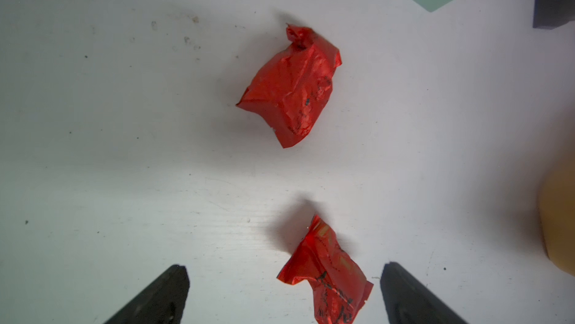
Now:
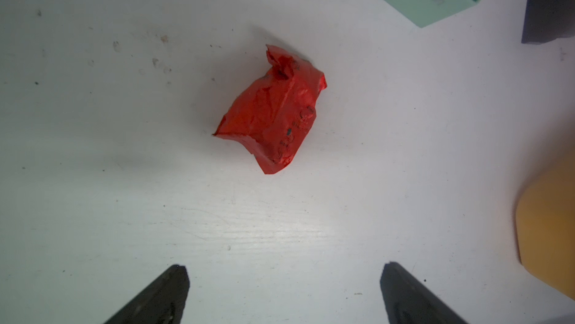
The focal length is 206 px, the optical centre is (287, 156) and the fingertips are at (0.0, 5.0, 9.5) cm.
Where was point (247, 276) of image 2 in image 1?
[265, 250]
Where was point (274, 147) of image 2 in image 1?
[294, 116]
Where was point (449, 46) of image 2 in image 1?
[458, 30]
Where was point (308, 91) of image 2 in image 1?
[326, 61]
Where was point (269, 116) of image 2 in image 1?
[290, 83]
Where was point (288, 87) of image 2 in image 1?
[307, 55]
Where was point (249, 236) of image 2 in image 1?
[268, 209]
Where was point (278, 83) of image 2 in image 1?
[298, 53]
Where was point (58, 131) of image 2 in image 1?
[101, 100]
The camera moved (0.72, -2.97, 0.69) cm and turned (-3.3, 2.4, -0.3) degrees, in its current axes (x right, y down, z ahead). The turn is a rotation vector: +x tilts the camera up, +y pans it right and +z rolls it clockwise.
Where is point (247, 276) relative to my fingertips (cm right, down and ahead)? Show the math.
Match in image 1: (265, 250)
Lens distortion: small
Corrected for the turn = (265, 250) rotated by (3.3, -2.4, 0.3) degrees = (256, 236)
Disparity in y = 236 - 276 = -40 px
Pixels from centre = 236 - 156 = 80 px
Depth = (focal length * move down - pixels from centre * move ahead) / disparity = (206 * (-2.97) - 80 * 0.69) / (-40) = (-611.82 - 55.2) / (-40) = -667.02 / (-40) = 16.7 cm
Right of the camera ≈ -3.2 cm
Down from the camera ≈ 9.1 cm
From the fingertips = (right, down, depth) - fingertips = (-3.2, 9.1, 16.7) - (0.0, 5.0, 9.5) = (-3.2, 4.1, 7.2) cm
Between the fingers? no
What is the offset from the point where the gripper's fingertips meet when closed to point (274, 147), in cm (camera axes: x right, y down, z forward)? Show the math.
Match in image 1: (294, 116)
Lens distortion: small
Corrected for the turn = (294, 116) rotated by (3.3, -2.4, 0.3) degrees = (286, 104)
Disparity in y = 104 - 147 = -43 px
Pixels from centre = 104 - 156 = -52 px
Depth = (focal length * move down - pixels from centre * move ahead) / disparity = (206 * (-2.97) - (-52) * 0.69) / (-43) = (-611.82 - (-35.88)) / (-43) = -575.94 / (-43) = 13.4 cm
Right of the camera = (x - centre x) * depth / focal length = (274 - 287) * 13.4 / 206 = -0.8 cm
Down from the camera = (y - centre y) * depth / focal length = (147 - 156) * 13.4 / 206 = -0.6 cm
From the fingertips = (right, down, depth) - fingertips = (-0.8, -0.6, 13.4) - (0.0, 5.0, 9.5) = (-0.8, -5.6, 3.9) cm
Between the fingers? no
